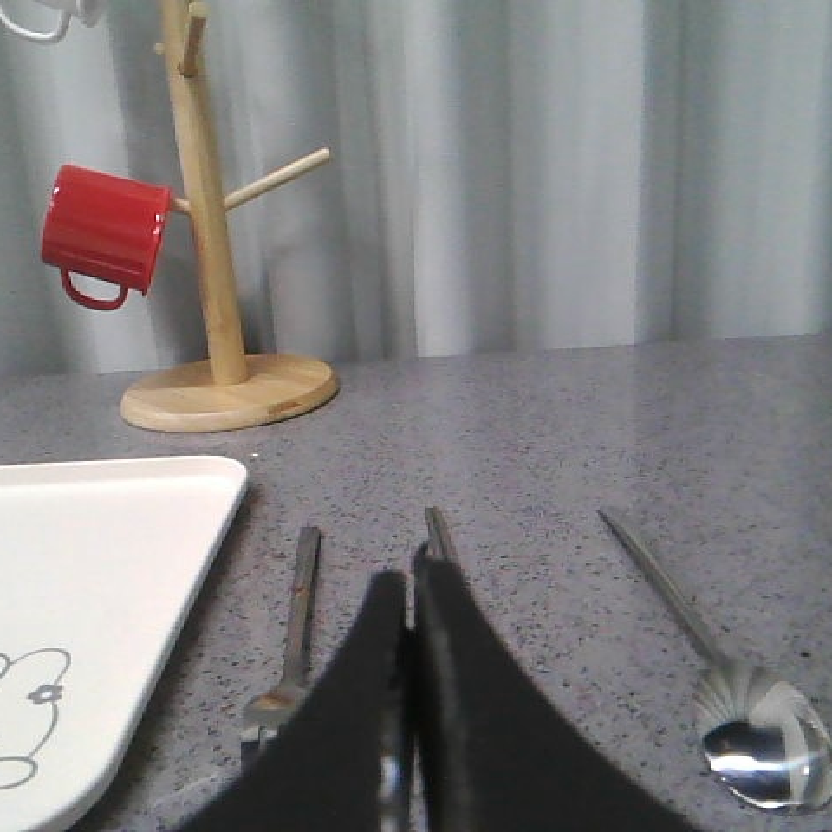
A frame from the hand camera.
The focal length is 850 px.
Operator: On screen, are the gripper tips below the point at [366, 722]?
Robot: no
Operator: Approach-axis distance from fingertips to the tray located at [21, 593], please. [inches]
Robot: 8.2
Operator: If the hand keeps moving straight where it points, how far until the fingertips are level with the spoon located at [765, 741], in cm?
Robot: 9.6
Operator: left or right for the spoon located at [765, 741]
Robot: right
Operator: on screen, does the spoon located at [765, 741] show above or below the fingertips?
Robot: below
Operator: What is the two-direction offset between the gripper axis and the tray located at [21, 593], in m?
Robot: left 0.163; down 0.133
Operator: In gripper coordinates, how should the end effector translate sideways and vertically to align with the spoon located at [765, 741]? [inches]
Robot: right 3.9; down 4.1
